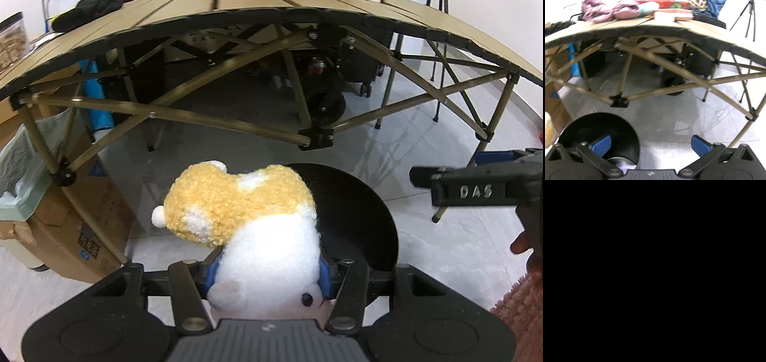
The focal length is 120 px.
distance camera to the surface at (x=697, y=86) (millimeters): 254
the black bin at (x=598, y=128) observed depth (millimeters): 328
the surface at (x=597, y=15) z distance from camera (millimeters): 195
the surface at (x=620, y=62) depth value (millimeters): 1221
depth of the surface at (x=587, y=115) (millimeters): 297
